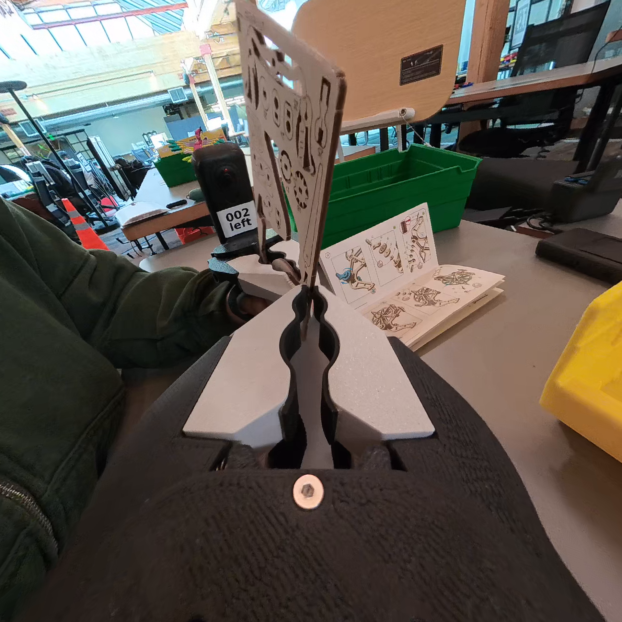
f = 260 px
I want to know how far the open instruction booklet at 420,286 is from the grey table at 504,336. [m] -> They're about 0.105 m apart.
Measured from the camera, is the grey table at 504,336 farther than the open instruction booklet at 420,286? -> no
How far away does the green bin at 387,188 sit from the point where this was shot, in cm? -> 37.0 cm.
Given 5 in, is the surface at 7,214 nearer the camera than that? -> no
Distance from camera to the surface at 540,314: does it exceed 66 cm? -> no
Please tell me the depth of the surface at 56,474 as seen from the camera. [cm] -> Roughly 16.9 cm from the viewpoint.
